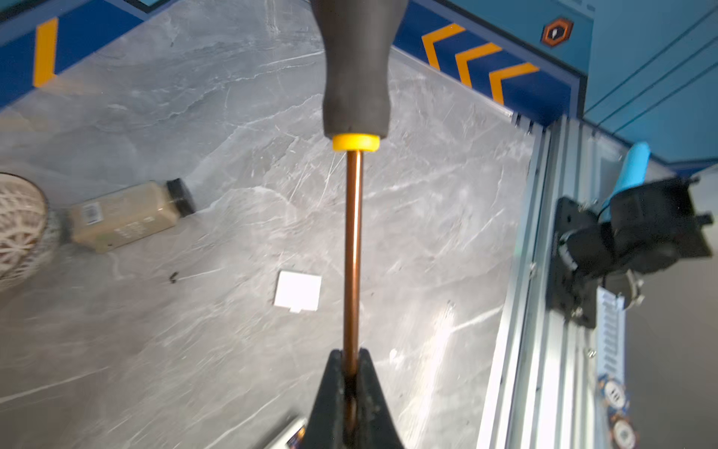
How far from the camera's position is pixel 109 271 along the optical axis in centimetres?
27.8

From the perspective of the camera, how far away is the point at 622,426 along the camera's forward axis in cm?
30.8

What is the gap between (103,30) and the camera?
383 millimetres

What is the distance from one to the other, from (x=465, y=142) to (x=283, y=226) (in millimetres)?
349

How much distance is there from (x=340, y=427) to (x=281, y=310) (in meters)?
0.251

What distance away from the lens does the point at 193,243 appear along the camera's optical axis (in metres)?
0.305

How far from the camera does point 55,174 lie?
1.005ft

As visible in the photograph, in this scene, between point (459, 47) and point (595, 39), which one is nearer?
point (595, 39)

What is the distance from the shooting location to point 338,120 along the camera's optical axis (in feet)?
0.219

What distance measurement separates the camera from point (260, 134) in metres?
0.381

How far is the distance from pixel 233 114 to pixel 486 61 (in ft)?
1.689

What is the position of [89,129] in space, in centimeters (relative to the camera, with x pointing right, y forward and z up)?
(-34.9, 33.7, 11.3)

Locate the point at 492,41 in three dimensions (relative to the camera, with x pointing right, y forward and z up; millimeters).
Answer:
(285, 501, 333)

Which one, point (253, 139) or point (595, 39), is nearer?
point (253, 139)

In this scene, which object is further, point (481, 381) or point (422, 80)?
point (422, 80)

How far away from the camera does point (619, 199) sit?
1.020ft

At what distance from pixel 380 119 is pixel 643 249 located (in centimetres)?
39.2

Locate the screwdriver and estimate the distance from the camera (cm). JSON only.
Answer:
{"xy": [354, 240], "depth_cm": 7.6}
